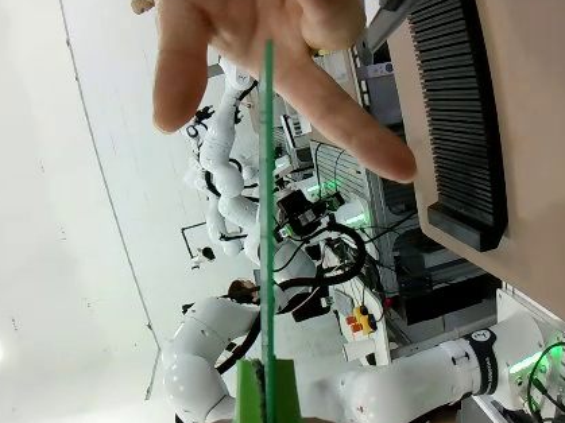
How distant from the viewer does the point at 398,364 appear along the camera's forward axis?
0.812 meters

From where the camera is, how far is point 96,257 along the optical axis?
4.878 metres

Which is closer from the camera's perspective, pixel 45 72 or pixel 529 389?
pixel 529 389

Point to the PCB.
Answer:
(269, 189)

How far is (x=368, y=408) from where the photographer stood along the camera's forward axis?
0.761 metres

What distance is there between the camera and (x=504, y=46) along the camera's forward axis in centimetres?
54.1

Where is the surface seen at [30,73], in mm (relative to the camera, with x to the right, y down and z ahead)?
(-2400, -1385, 4141)

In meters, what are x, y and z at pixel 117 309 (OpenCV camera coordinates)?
(-1.822, 1.070, 5.103)

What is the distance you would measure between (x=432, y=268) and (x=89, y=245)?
383.6 cm

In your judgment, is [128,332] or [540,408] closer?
[540,408]

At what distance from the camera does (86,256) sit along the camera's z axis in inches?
190.77

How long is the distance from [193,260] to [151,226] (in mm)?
585

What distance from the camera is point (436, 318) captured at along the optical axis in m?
2.406

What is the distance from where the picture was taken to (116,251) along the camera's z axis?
4900mm

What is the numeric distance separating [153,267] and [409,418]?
4.590 m

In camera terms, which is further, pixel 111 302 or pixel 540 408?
pixel 111 302

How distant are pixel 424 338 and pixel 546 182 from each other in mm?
2066

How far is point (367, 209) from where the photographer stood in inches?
77.14
